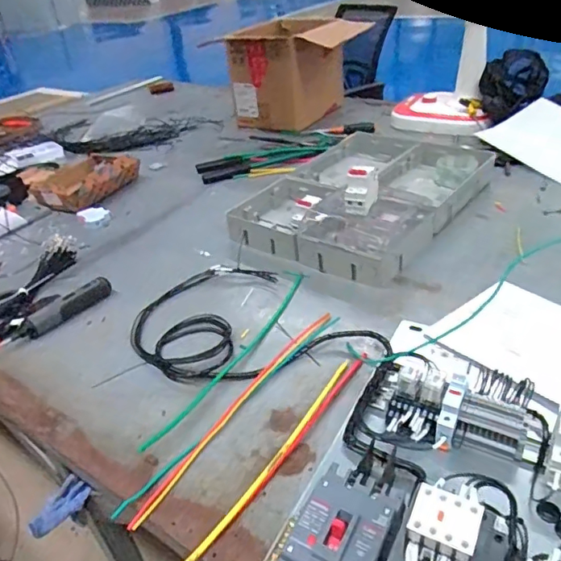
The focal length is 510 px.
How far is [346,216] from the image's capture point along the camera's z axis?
86.9 centimetres

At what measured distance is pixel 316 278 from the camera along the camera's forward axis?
0.89 meters

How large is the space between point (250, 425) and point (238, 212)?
52.0 cm

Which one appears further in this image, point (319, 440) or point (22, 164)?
point (22, 164)

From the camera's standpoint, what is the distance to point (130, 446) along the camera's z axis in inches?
24.55

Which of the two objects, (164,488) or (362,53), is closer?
(164,488)

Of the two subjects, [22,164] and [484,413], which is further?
[22,164]

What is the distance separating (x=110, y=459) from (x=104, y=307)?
0.34 metres

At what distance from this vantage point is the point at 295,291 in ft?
2.84

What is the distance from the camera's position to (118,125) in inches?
61.99

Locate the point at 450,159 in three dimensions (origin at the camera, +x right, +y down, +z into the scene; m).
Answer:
(0.374, -0.268, 1.131)

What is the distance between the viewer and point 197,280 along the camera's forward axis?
2.968 ft

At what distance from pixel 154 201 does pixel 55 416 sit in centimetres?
66.0

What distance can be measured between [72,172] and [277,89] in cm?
60.0

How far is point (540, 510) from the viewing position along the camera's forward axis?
0.51 m

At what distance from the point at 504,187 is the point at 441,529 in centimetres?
89.7

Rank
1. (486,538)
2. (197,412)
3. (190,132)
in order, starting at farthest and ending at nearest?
(190,132), (197,412), (486,538)

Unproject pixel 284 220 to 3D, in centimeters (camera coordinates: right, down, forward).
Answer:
(0.8, -12.4, 106.2)

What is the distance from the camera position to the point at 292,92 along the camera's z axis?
1414mm

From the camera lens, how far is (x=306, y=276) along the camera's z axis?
89.6 centimetres

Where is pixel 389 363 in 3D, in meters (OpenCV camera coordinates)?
(0.142, 0.107, 0.666)

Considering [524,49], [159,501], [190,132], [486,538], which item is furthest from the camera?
[190,132]

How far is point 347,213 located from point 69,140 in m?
1.12
